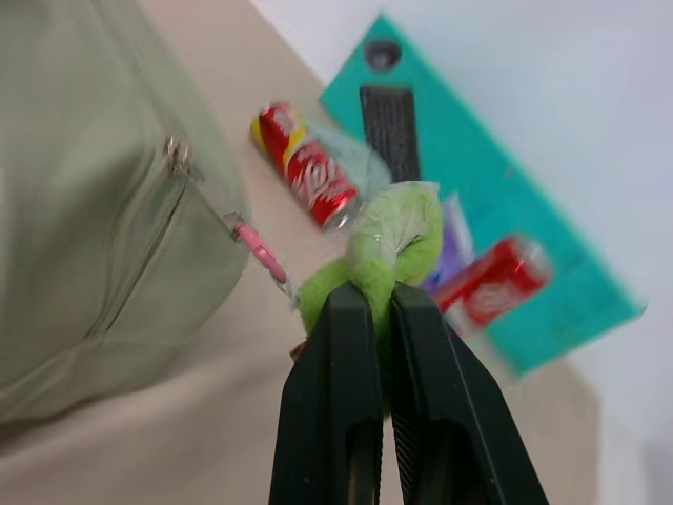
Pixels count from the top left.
Check: the spot at pixel (298, 186) nearer than 320 mm to camera?
a) Yes b) No
b)
Which is further into the scene, the spot at pixel (139, 210) or the plush at pixel (391, 241)?
a) the spot at pixel (139, 210) b) the plush at pixel (391, 241)
a)
depth from camera for the spot at pixel (119, 437)
a) 327 mm b) 833 mm c) 205 mm d) 522 mm
c)
Tell me which of the spot at pixel (333, 109) and the spot at pixel (328, 172) sits nearer to the lens.
a) the spot at pixel (328, 172) b) the spot at pixel (333, 109)
a)
How far do you reckon the plush at pixel (391, 241) is from the spot at pixel (298, 186)?
a) 199 mm b) 337 mm
b)
What is the depth value of the spot at pixel (147, 432)?
a) 366 mm b) 215 mm
b)
distance camera the spot at pixel (285, 425)
a) 169 mm b) 103 mm c) 62 mm
c)
